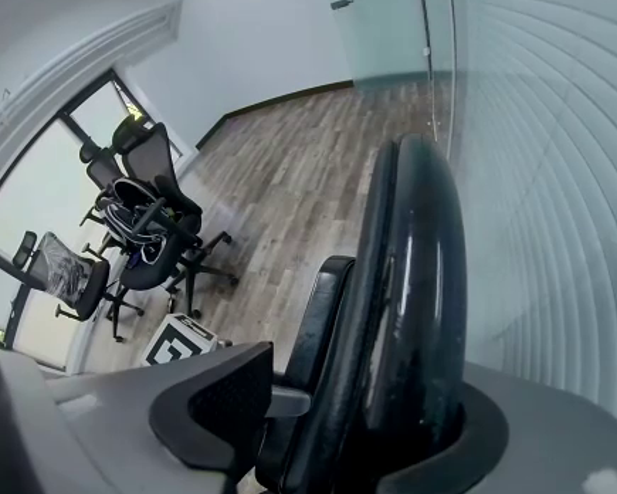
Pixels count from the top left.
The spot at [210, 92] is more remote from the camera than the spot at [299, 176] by 1.03 meters.
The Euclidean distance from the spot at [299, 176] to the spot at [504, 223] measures 1.46 meters.
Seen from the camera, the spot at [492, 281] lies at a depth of 0.30 meters.
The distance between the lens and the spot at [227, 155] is 2.29 meters.
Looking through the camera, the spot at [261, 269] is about 1.28 meters away.
